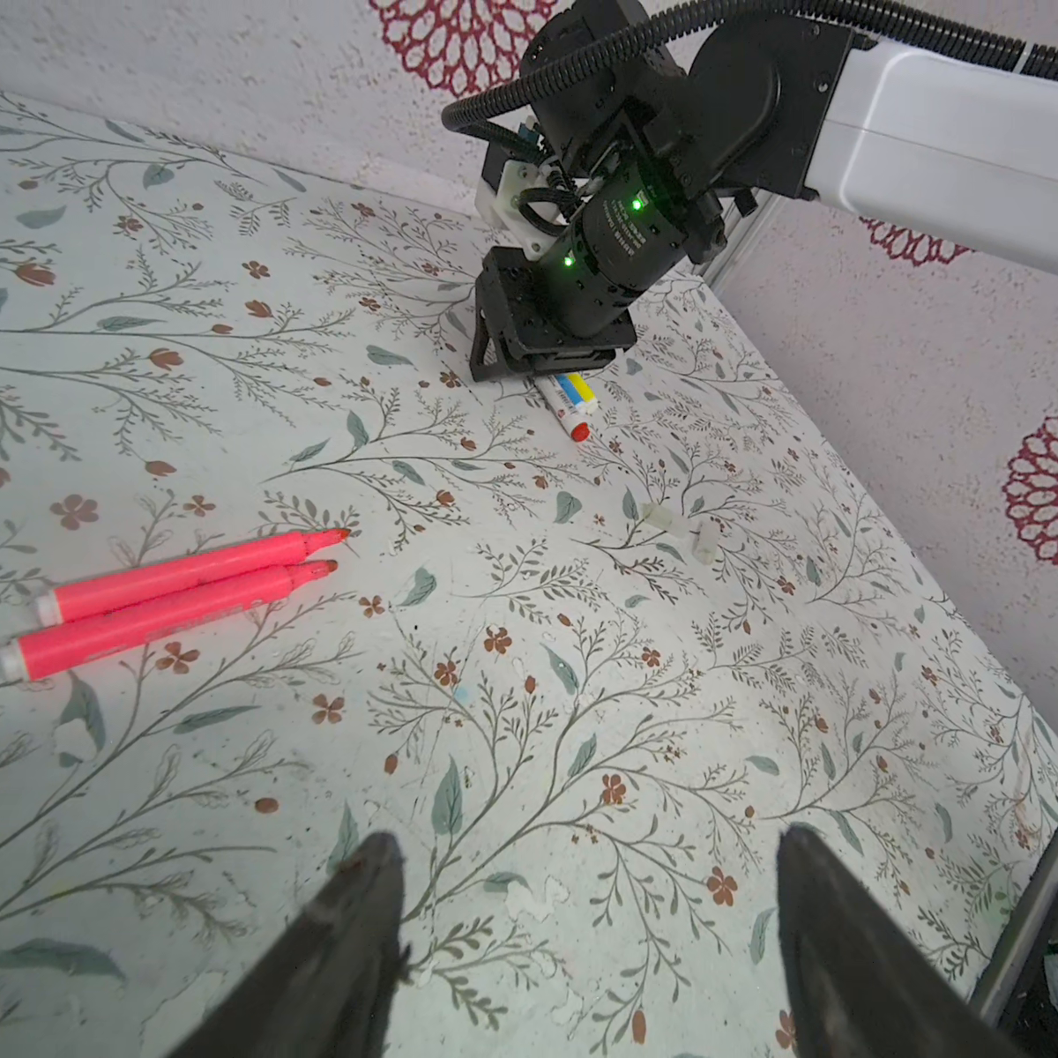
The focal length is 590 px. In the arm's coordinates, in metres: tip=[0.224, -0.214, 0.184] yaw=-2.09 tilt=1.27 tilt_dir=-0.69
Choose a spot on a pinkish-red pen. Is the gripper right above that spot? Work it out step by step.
Pinkish-red pen: at (67, 644)
Going straight down, the gripper lands at: (337, 1010)
Offset right in the image ~ -0.127 m
Offset up in the image ~ 0.095 m
Image right, in the arm's axes = (cos(yaw), sin(yaw)) = (cos(-2.09), sin(-2.09)) = (-0.496, -0.868)
Image up, in the arm's axes = (-sin(yaw), cos(yaw)) = (0.868, -0.496)
Move = offset right * image right + offset up * image up = -0.127 * (-0.496, -0.868) + 0.095 * (0.868, -0.496) = (0.145, 0.063) m
Target = tip + move = (0.224, -0.214) + (0.145, 0.063) = (0.369, -0.151) m
Length of the move = sqrt(0.145**2 + 0.063**2) = 0.158 m
Lined up (within 0.02 m)? 0.158 >= 0.02, so no
